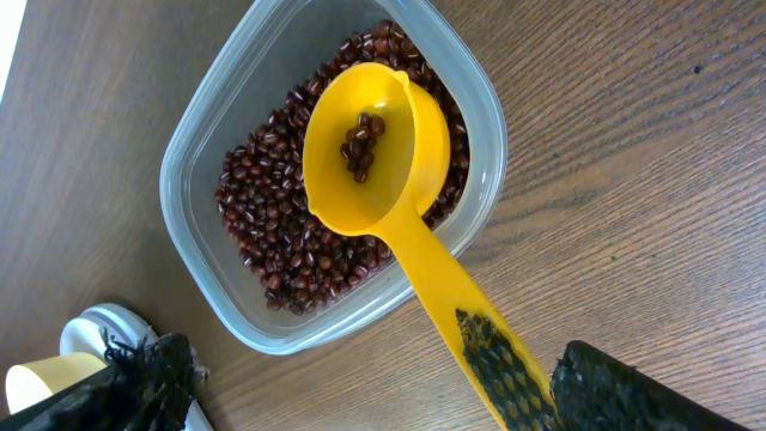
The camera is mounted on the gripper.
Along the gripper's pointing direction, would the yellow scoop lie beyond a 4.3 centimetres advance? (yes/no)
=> yes
